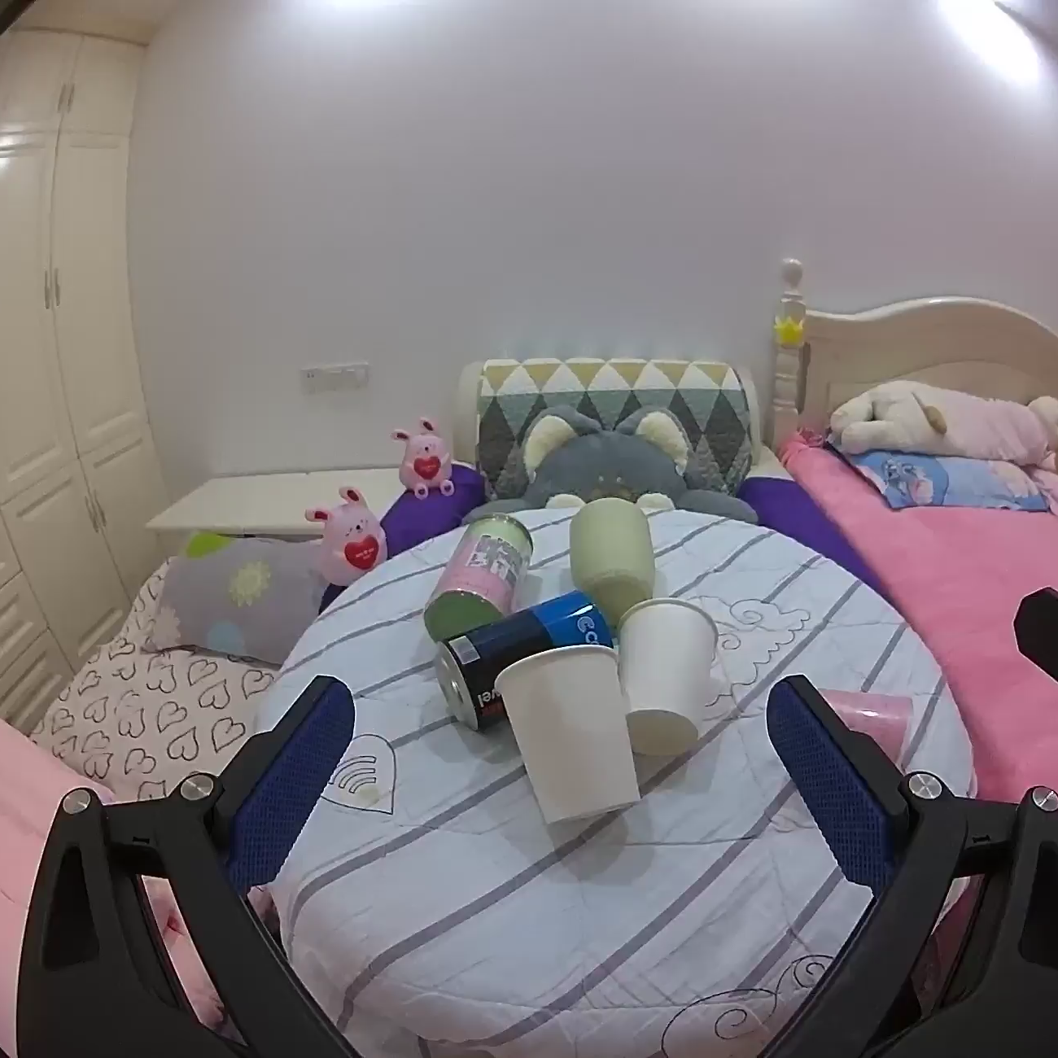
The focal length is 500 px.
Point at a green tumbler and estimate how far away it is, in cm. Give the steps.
Position in the image: (614, 558)
Endpoints: (571, 572), (655, 556)
Size in pixels = √((655 - 571)² + (572 - 556)²) = 86 px
True size ≈ 7.1 cm
Distance = focal length · true size / size in pixels = 500 · 7.1 / 86 = 41.3 cm
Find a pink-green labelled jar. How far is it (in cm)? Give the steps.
Position in the image: (483, 579)
Endpoints: (446, 566), (515, 600)
Size in pixels = √((515 - 446)² + (600 - 566)²) = 77 px
True size ≈ 6.0 cm
Distance = focal length · true size / size in pixels = 500 · 6.0 / 77 = 39.0 cm
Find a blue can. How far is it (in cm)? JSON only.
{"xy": [524, 652], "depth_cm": 30.3}
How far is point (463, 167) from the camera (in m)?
1.014
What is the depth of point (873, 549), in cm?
77.6
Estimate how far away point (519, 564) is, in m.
0.415
